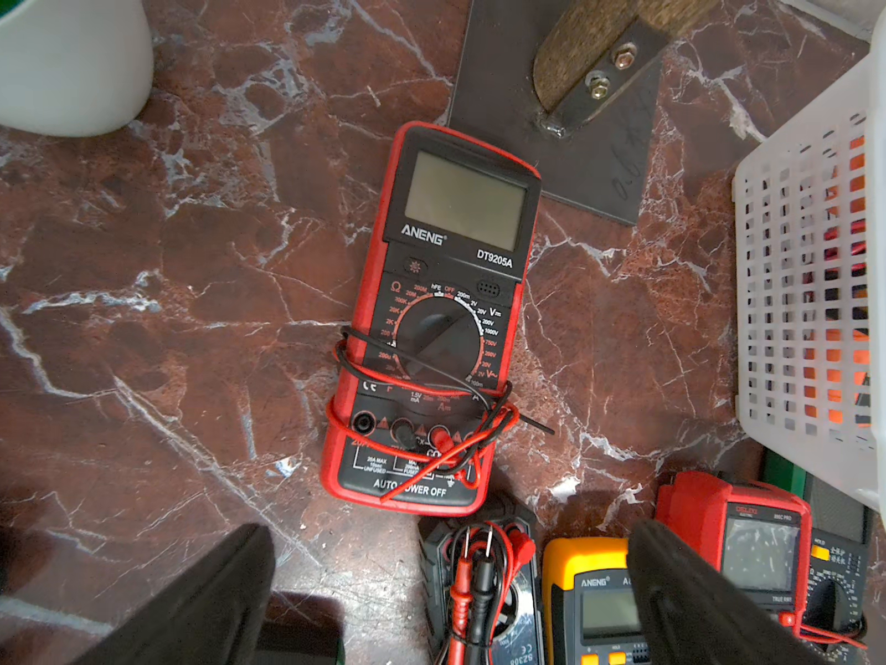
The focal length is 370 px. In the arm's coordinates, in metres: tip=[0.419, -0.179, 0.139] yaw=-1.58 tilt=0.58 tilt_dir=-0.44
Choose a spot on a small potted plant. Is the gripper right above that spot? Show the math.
Small potted plant: pixel (39, 65)
Spot straight below the gripper: (403, 457)
Offset right in the picture ≈ -0.127 m
Offset up in the picture ≈ 0.136 m
Picture right, in the arm's axes = (cos(yaw), sin(yaw)) = (cos(-1.58), sin(-1.58)) = (-0.009, -1.000)
Picture up, in the arm's axes = (-sin(yaw), cos(yaw)) = (1.000, -0.009)
Move = offset right * picture right + offset up * picture up = -0.127 * (-0.009, -1.000) + 0.136 * (1.000, -0.009) = (0.137, 0.126) m
Target = tip + move = (0.419, -0.179) + (0.137, 0.126) = (0.556, -0.053) m
Distance to move = sqrt(0.137^2 + 0.126^2) = 0.186 m
Lined up (within 0.02 m)? 0.186 >= 0.02, so no
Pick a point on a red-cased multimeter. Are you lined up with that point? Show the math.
Red-cased multimeter: pixel (438, 303)
Spot straight below the gripper: (403, 457)
Offset right in the picture ≈ 0.019 m
Offset up in the picture ≈ 0.068 m
Picture right, in the arm's axes = (cos(yaw), sin(yaw)) = (cos(-1.58), sin(-1.58)) = (-0.009, -1.000)
Picture up, in the arm's axes = (-sin(yaw), cos(yaw)) = (1.000, -0.009)
Move = offset right * picture right + offset up * picture up = 0.019 * (-0.009, -1.000) + 0.068 * (1.000, -0.009) = (0.068, -0.020) m
Target = tip + move = (0.419, -0.179) + (0.068, -0.020) = (0.487, -0.199) m
Distance to move = sqrt(0.068^2 + (-0.020)^2) = 0.071 m
Lined up (within 0.02 m)? 0.071 >= 0.02, so no
